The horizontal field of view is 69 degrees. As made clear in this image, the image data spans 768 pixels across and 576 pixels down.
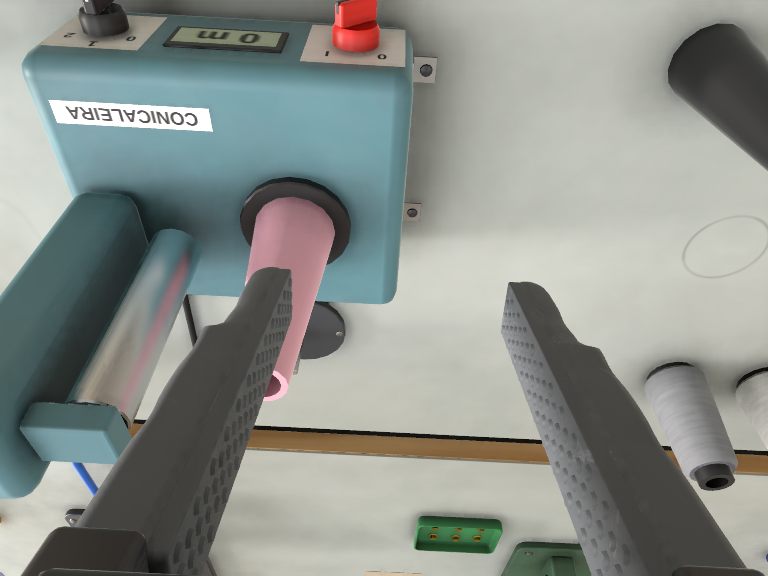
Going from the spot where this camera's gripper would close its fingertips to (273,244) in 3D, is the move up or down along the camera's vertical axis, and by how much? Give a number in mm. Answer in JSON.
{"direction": "up", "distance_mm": 28}

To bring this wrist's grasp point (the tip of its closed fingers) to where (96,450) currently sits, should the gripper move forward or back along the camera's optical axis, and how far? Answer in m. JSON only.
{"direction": "forward", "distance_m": 0.088}

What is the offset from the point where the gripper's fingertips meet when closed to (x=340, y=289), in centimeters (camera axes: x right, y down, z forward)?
(-3.6, -0.3, 24.1)

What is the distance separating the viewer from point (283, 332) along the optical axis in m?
0.15

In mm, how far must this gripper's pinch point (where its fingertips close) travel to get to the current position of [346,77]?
184

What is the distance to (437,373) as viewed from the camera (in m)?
0.62

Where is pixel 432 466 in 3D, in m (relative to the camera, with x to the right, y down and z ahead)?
(0.066, 0.242, 0.757)

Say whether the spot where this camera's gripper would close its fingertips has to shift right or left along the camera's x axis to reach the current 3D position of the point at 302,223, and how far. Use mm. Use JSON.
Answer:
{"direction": "left", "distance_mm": 53}

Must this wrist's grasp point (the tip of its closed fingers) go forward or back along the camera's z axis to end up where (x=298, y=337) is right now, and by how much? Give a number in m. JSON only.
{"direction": "forward", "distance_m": 0.121}

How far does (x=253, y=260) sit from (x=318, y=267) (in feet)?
0.12

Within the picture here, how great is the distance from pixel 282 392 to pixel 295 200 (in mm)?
124

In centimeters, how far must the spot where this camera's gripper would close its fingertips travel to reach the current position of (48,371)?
19.7

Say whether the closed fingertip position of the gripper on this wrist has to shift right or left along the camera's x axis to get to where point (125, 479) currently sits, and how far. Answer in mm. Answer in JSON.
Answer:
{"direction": "left", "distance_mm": 43}

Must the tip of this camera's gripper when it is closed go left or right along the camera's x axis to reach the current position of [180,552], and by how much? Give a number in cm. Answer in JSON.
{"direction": "left", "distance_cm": 3.2}

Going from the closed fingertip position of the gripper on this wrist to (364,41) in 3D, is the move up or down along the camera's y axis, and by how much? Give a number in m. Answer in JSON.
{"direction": "up", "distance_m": 0.145}

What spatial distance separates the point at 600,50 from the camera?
1.229ft

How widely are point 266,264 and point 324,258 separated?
4.2 cm

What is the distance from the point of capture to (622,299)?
0.53m

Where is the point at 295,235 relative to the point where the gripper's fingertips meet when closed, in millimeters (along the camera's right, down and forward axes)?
(-56, -34, 156)

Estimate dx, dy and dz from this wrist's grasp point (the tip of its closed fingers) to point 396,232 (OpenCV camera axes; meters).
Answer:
(0.004, -0.041, 0.209)
